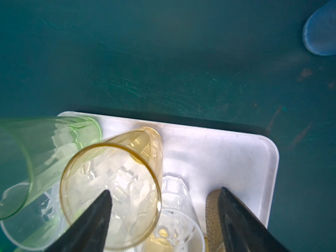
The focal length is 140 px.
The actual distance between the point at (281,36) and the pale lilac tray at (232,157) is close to 7.7in.
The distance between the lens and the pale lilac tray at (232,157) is 9.8in.
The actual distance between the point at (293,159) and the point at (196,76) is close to 8.1in.
